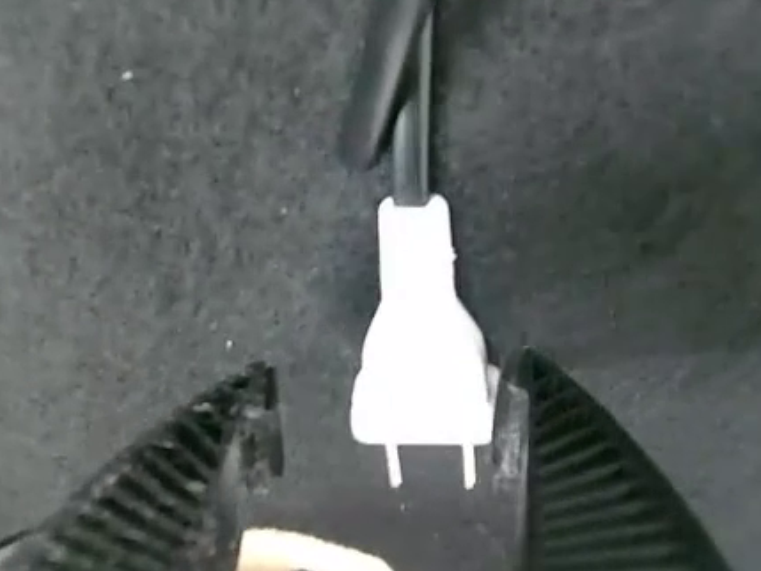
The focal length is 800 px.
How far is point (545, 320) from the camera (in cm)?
12.3
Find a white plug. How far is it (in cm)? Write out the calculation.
Pixel: (426, 378)
Endpoints: (368, 335), (484, 349)
Apparent span = sqrt((484 - 368)**2 + (349 - 335)**2) = 117 px
Actual span ~ 1.8 cm
Distance = focal length * actual span / apparent span = 800 * 1.8 / 117 = 12.3 cm
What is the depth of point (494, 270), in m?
0.12
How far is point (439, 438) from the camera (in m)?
0.12
